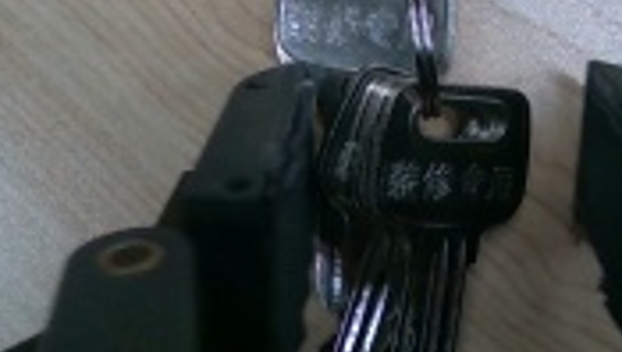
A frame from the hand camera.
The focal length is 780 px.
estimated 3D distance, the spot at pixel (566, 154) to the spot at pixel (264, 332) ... 56 millimeters
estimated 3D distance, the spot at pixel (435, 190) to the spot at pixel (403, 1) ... 26 millimeters
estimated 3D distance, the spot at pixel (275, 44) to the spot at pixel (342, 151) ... 27 millimeters
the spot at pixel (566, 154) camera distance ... 109 millimeters
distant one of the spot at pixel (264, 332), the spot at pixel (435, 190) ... the spot at pixel (435, 190)
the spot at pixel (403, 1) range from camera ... 104 millimeters
